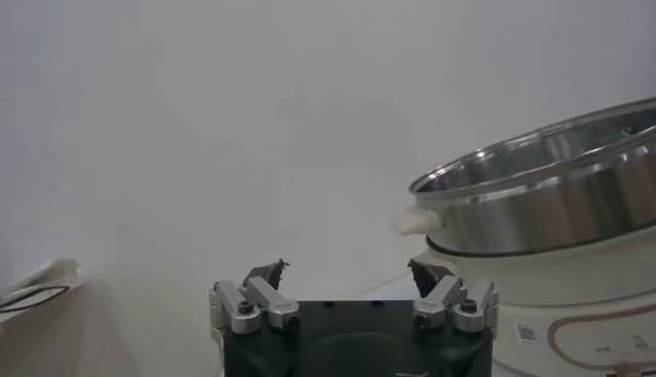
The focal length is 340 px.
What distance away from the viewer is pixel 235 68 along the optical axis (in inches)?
25.73

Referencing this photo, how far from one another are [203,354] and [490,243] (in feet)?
2.135

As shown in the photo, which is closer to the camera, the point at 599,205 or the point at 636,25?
the point at 599,205

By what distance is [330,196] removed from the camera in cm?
69.7

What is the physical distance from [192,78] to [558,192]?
62.7cm

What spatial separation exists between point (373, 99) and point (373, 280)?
0.379 m

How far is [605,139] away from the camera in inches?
17.29

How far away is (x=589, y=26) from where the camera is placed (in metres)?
0.694

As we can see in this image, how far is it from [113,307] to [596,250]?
807mm

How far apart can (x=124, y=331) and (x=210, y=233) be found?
0.277 metres

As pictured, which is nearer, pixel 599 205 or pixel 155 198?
pixel 599 205

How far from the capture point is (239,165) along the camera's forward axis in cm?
67.5

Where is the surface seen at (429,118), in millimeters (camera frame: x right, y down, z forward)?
(206, -147, 693)

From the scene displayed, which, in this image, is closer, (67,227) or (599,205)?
(599,205)

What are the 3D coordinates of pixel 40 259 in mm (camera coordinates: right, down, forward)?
(-574, 138, 661)

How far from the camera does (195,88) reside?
0.652 meters

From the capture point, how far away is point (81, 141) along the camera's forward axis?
2.119 feet

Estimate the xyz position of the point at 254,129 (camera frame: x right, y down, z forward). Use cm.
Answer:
(-14.9, -11.9, 66.9)

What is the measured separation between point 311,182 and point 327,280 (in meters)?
0.211

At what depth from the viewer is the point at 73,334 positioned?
2.251ft

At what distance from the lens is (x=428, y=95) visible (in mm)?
687
